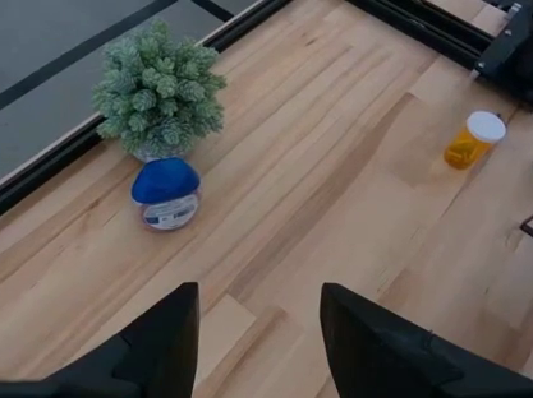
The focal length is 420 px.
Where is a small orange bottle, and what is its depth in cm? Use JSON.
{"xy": [473, 138], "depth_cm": 50.9}
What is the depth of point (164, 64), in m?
0.419
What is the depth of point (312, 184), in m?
0.526
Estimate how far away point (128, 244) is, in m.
0.469
